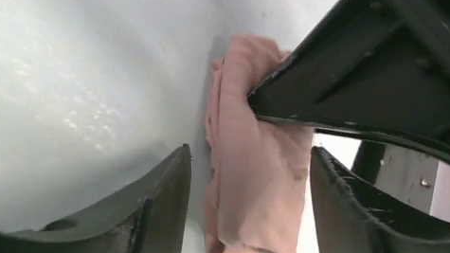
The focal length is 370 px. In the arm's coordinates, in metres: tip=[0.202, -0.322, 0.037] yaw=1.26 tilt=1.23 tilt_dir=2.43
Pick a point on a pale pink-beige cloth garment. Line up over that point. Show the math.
Pale pink-beige cloth garment: pixel (261, 159)
Spot straight below the gripper: (233, 157)
Offset right in the image ~ 0.011 m
Offset up in the image ~ -0.001 m
Image right, in the arm's axes = (cos(yaw), sin(yaw)) = (cos(1.26), sin(1.26)) = (0.306, 0.952)
Image up, in the arm's axes = (-sin(yaw), cos(yaw)) = (-0.952, 0.306)
Move = offset right * image right + offset up * image up = 0.011 * (0.306, 0.952) + (-0.001) * (-0.952, 0.306) = (0.004, 0.010) m
New position = tip + move = (0.202, -0.322) + (0.004, 0.010) = (0.206, -0.312) m
Distance to move = sqrt(0.004**2 + 0.010**2) = 0.011 m
Lined up already (within 0.02 m)? 0.011 < 0.02, so yes
